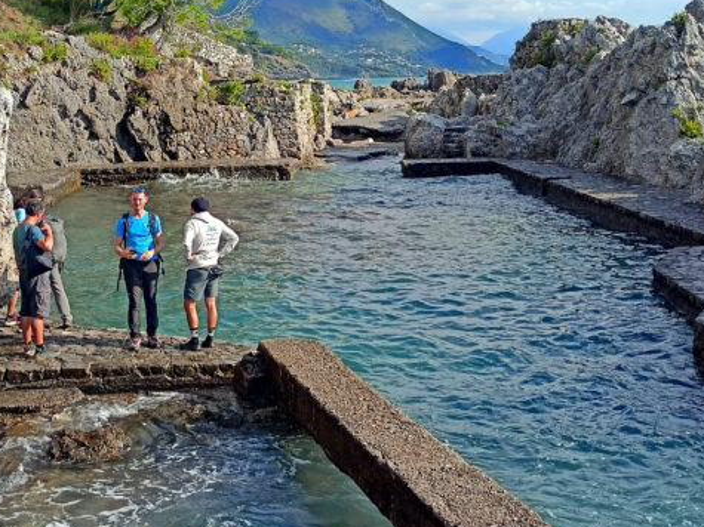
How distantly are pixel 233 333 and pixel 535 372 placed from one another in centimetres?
385

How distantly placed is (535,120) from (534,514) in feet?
86.6

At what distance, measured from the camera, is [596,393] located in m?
11.4

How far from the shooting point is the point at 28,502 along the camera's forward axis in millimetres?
8670

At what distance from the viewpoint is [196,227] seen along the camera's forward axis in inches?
433

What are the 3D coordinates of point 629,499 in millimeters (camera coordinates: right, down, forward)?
(2263, 1928, 8881)

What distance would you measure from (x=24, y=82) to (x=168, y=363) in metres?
18.9

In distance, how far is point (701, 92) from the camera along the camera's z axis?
25.1 m

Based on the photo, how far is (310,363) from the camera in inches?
419

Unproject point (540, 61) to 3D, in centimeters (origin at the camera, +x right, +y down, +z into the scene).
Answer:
(616, -663, 3531)

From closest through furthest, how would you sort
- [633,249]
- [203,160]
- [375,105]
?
1. [633,249]
2. [203,160]
3. [375,105]

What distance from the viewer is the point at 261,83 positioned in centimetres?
3274

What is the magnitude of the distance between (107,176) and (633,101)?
1348cm

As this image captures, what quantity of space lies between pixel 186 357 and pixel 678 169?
15753 millimetres

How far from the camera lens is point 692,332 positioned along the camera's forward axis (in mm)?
13523

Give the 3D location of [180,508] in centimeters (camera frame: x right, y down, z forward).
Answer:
(-137, 195, 865)

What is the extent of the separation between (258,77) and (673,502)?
26.9 meters

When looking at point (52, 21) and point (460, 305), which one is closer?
point (460, 305)

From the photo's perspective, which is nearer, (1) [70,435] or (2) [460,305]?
(1) [70,435]

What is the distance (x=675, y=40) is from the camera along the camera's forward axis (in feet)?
85.2

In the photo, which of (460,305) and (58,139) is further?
(58,139)

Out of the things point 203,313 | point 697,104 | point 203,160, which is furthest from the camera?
point 203,160

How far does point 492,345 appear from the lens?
1311cm
